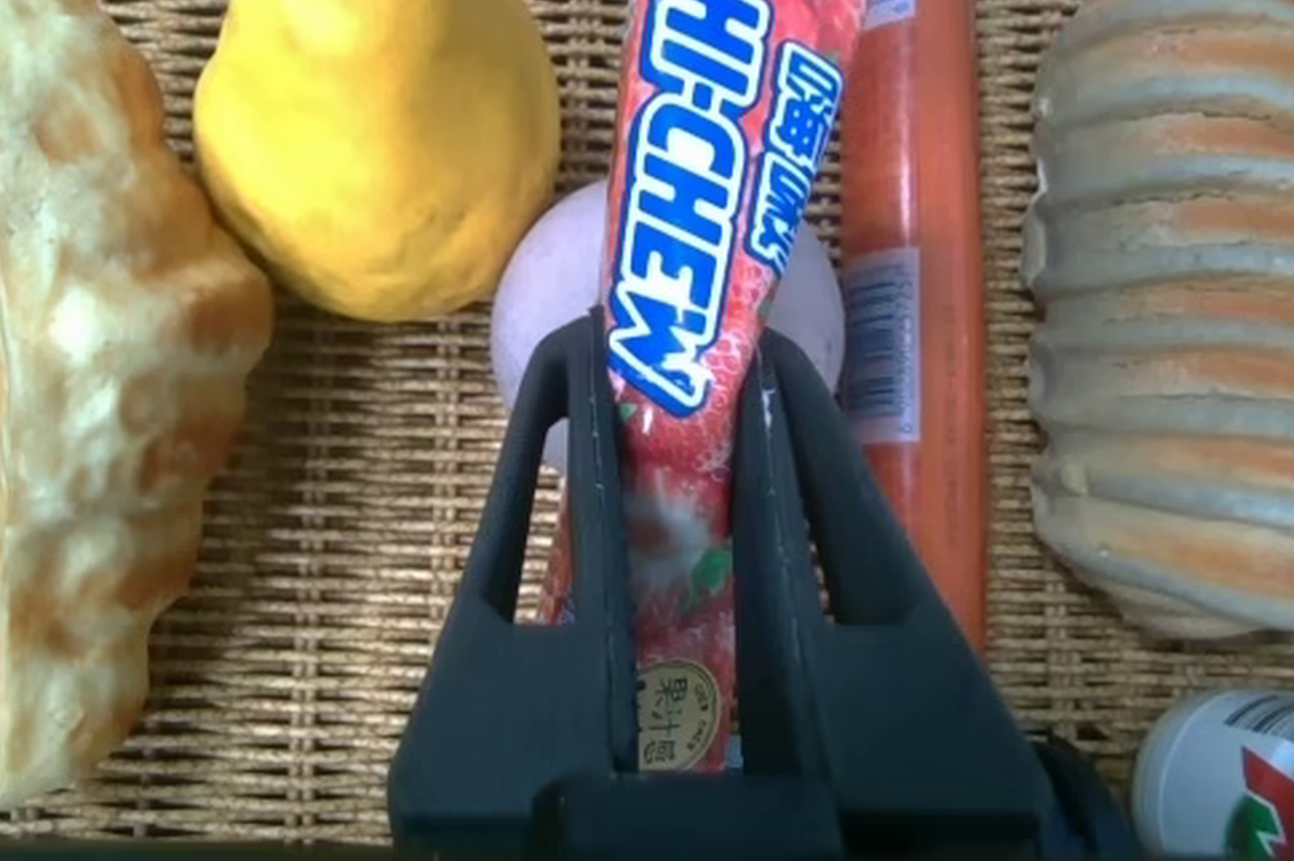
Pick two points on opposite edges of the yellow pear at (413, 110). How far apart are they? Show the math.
True size ≈ 6.5 cm
Edges: (193, 110), (557, 110)
Size in the image = 557 - 193 = 364 px
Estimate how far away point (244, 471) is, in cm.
19.3
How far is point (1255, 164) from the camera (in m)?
0.17
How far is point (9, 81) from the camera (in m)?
0.13
